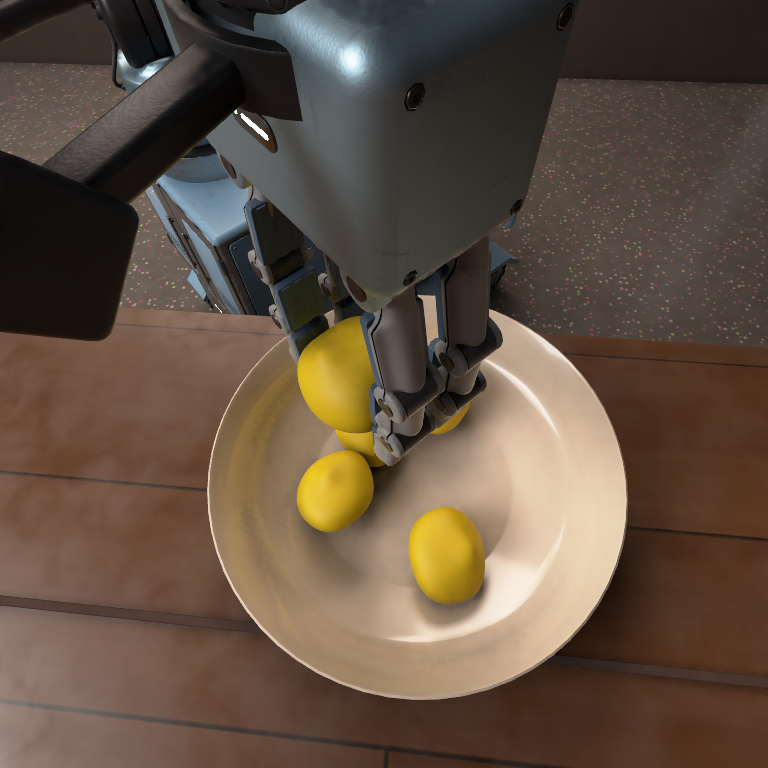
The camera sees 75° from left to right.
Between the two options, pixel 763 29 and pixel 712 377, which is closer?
pixel 712 377

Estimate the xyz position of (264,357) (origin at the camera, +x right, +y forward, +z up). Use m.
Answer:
(-0.085, 0.353, 0.019)

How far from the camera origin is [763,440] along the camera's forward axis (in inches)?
14.64

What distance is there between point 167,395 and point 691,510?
40.2 cm

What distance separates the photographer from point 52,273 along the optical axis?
7.2 cm

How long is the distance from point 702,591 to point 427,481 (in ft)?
0.623

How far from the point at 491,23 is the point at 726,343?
154.1 centimetres

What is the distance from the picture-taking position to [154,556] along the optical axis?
13.47 inches

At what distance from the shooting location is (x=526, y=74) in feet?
0.300

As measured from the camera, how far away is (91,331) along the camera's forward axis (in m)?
0.081

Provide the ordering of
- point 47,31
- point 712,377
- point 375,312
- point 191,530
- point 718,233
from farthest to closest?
point 47,31 > point 718,233 > point 712,377 > point 191,530 > point 375,312

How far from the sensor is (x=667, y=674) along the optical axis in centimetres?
29.8

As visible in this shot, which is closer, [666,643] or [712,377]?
[666,643]

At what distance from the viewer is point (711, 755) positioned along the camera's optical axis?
11.08 inches

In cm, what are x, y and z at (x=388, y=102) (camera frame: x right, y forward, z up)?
(0.1, 7.6, 4.3)

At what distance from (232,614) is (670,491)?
1.027ft

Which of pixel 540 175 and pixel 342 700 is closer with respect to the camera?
pixel 342 700

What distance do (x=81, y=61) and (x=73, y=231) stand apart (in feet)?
8.761

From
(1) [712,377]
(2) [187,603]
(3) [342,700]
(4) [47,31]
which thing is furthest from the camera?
(4) [47,31]

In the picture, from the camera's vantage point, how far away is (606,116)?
1815 millimetres

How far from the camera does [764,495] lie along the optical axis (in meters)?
0.352

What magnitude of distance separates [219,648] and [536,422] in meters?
0.261

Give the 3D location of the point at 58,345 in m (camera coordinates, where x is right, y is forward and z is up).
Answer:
(-0.281, 0.430, 0.033)
